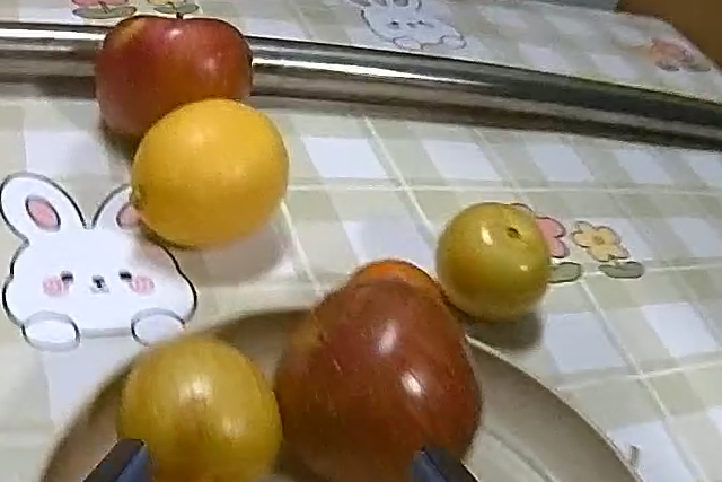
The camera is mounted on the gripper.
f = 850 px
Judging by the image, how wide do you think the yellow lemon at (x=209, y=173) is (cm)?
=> 5.8 cm wide.
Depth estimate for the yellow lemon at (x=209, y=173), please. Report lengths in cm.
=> It's about 30.3 cm away.
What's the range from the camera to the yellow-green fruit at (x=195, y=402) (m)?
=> 0.219 m, roughly.
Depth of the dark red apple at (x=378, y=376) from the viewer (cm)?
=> About 22.6 cm.
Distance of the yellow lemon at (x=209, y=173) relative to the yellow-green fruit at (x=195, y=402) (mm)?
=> Around 108 mm.
